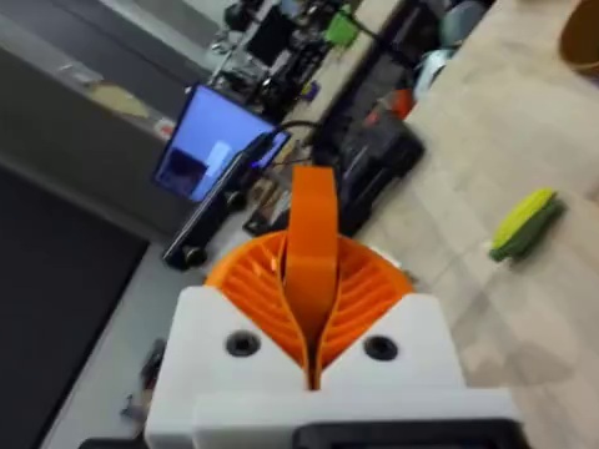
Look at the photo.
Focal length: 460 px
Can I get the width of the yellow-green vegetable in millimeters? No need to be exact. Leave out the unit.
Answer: 40
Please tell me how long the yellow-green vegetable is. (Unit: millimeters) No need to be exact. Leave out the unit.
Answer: 91
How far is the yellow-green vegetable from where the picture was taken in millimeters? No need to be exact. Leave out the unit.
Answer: 459
